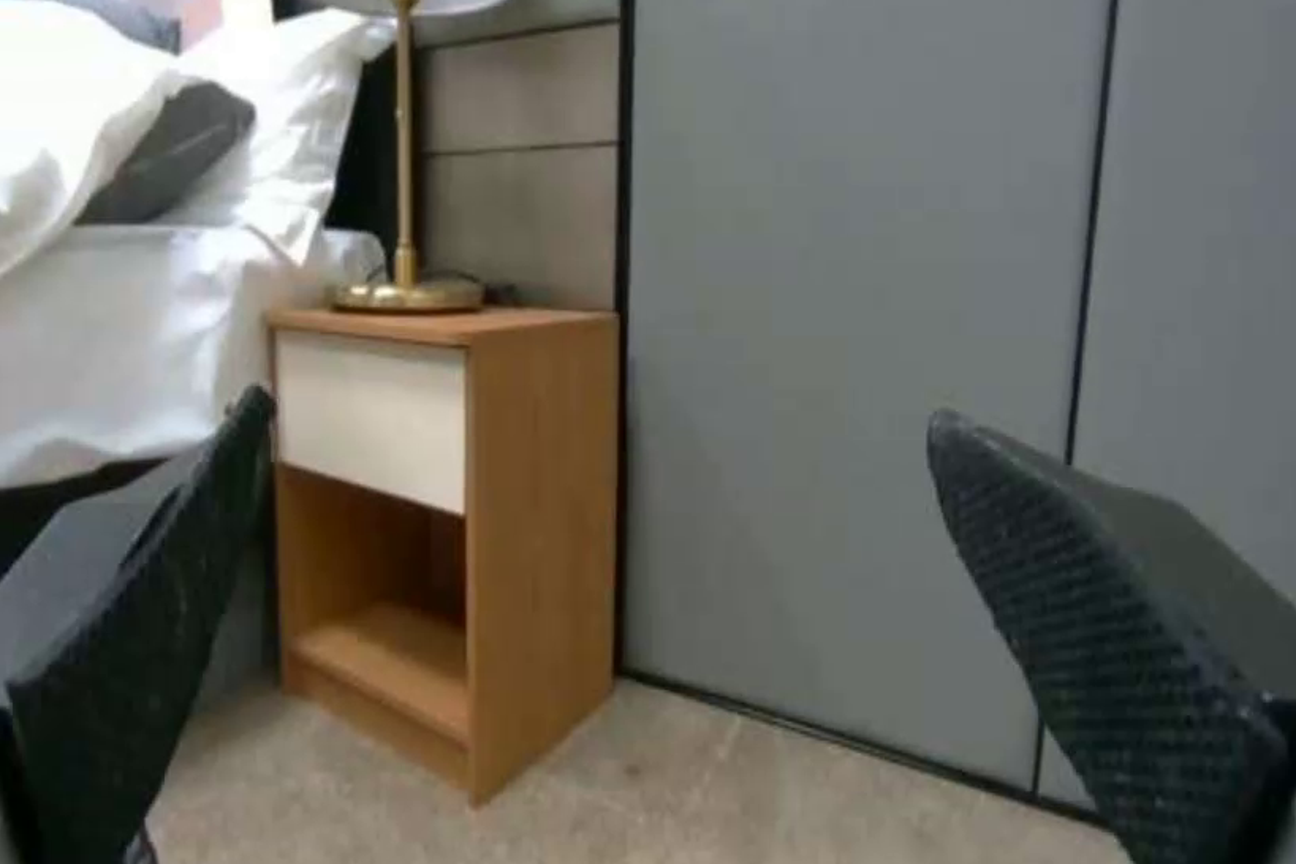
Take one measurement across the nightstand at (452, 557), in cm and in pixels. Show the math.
Real size ≈ 48.3 cm
Edge pixels: (277, 557), (613, 557)
Size in the image = 613 − 277 = 336 px
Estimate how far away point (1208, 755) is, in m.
0.072
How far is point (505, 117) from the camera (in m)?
1.157
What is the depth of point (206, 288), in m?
0.962
